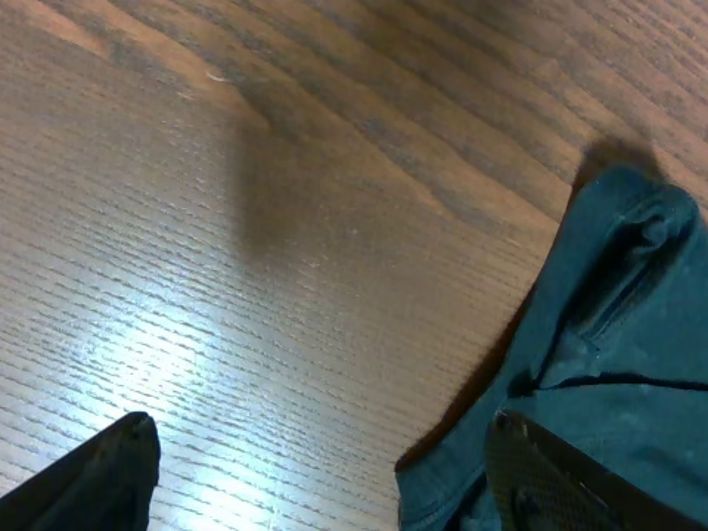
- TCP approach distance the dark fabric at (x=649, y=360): 101 millimeters
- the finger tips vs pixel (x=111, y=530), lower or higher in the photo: higher
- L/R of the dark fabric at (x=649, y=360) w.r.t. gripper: right
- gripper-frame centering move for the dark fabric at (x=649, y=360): 146 millimeters right, 58 millimeters down
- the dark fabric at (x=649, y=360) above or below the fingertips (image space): above
